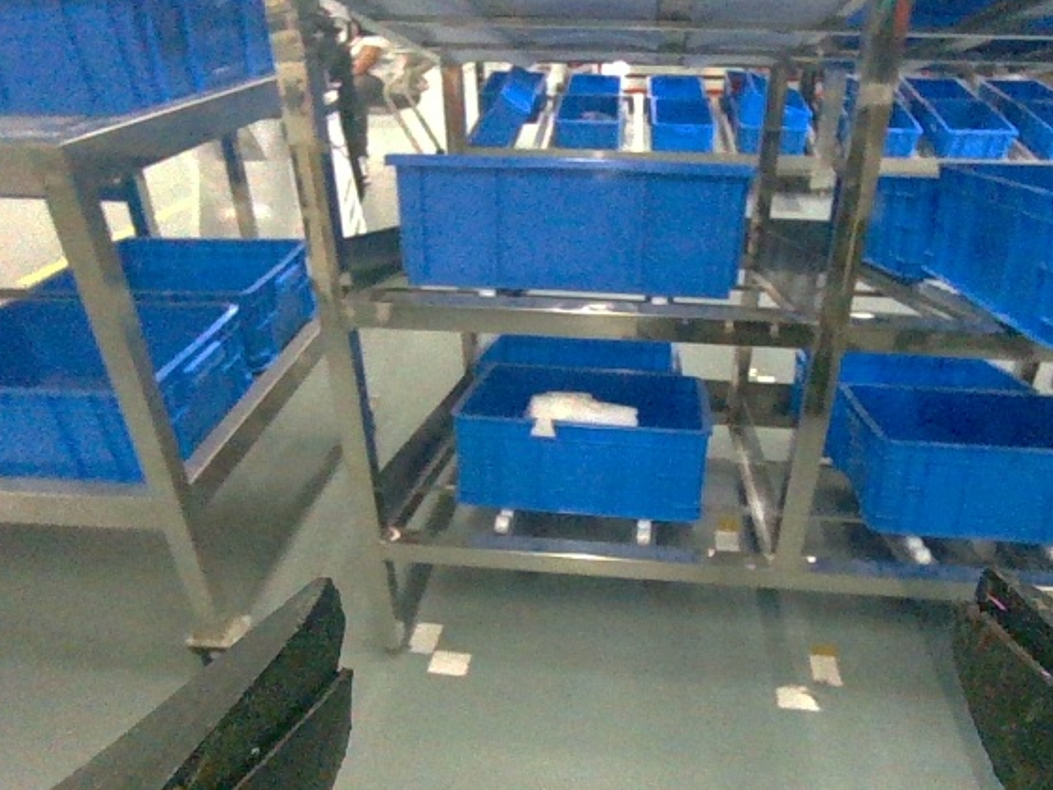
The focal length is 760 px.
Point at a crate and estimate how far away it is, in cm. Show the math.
Position in the image: (595, 469)
Opposite edges: (456, 431), (705, 450)
Size in the image = sqrt((705 - 456)^2 + (450 - 431)^2) = 250 px
Physical size: about 40.7 cm
Depth = focal length * physical size / size in the image = 760 * 40.7 / 250 = 123.7 cm
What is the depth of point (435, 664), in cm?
134.6
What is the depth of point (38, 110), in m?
1.117
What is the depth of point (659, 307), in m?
1.011
